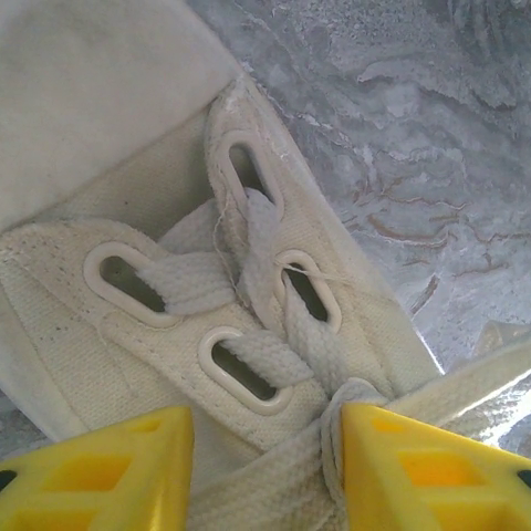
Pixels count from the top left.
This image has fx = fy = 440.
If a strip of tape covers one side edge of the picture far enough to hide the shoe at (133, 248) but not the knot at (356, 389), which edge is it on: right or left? left
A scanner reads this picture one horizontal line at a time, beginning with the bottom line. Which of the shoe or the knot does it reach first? the knot
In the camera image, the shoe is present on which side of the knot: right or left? left
